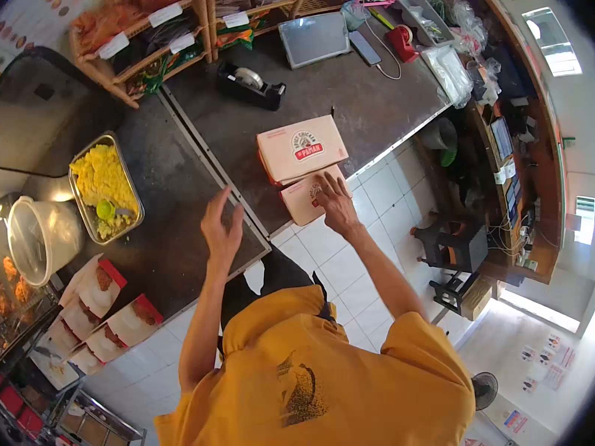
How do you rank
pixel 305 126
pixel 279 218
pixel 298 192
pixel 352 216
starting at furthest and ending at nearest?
pixel 279 218 > pixel 298 192 > pixel 352 216 > pixel 305 126

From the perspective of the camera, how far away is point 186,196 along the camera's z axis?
0.585 metres

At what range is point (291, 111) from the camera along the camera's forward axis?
63.2 centimetres

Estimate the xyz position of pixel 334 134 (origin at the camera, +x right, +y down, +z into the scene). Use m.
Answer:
(0.086, -0.201, 0.489)

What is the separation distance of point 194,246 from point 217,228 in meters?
0.247

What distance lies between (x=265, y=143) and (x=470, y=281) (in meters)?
2.155

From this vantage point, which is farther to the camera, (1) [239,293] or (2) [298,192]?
(1) [239,293]

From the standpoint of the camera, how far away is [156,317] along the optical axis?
582mm

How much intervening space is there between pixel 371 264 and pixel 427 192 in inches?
61.48

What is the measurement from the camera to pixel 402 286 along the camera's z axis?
45.6 cm

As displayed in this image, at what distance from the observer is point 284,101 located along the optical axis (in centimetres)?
62.1

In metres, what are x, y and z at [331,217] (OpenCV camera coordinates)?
(0.085, -0.013, 0.575)

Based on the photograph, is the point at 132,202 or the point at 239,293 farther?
the point at 239,293

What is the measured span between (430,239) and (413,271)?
17.54 inches

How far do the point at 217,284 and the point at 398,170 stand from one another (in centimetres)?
171.6

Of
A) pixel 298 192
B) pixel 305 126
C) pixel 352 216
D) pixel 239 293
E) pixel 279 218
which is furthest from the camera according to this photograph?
pixel 239 293

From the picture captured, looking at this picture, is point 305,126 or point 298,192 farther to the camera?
point 298,192

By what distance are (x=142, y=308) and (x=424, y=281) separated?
2.319 m

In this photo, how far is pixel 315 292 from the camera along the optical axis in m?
0.579

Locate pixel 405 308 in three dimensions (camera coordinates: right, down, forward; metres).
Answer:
(0.232, 0.182, 0.426)

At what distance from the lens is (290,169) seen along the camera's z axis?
0.472m

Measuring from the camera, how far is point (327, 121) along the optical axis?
483 millimetres

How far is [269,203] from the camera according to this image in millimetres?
659
